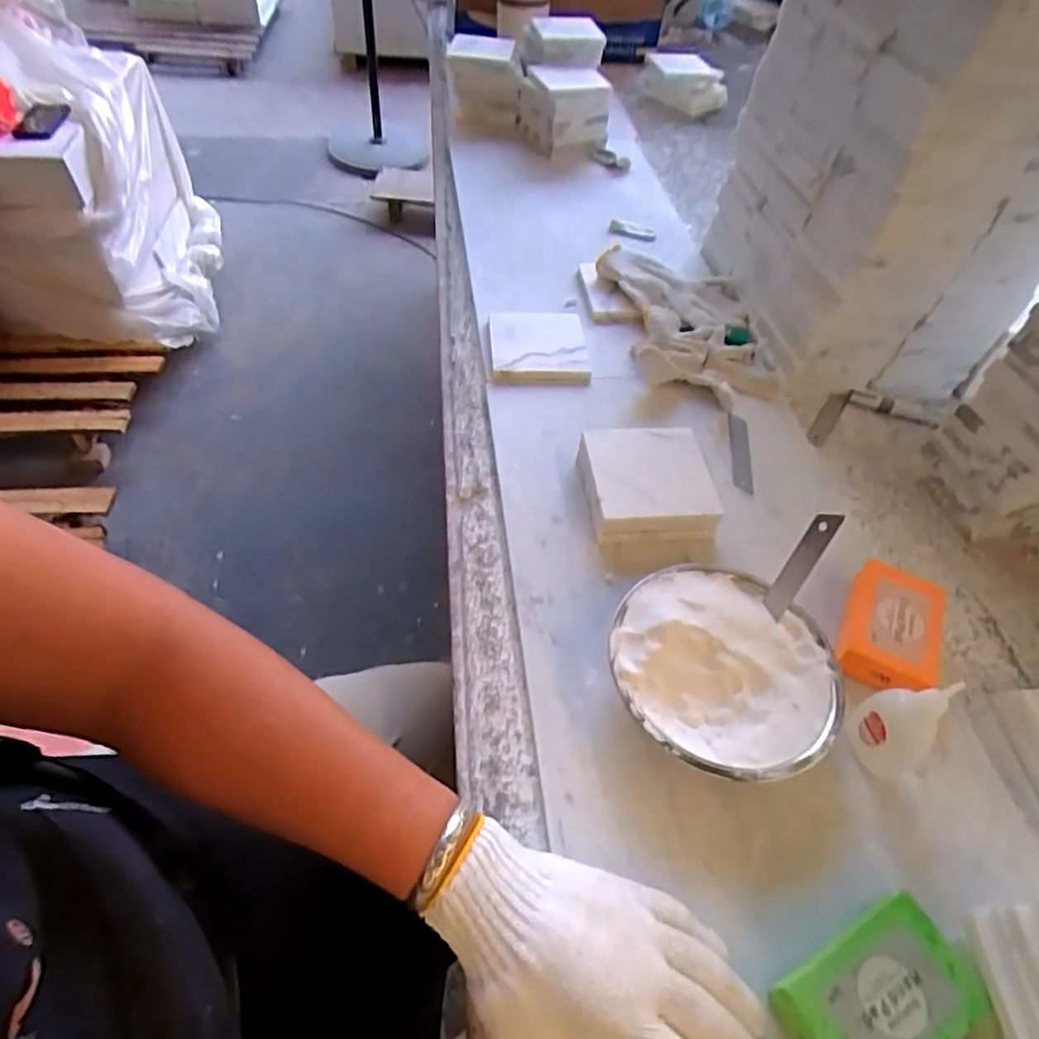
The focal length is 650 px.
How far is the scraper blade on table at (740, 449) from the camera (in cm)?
61.3
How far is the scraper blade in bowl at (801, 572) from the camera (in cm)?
44.6
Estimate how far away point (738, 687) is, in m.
0.417
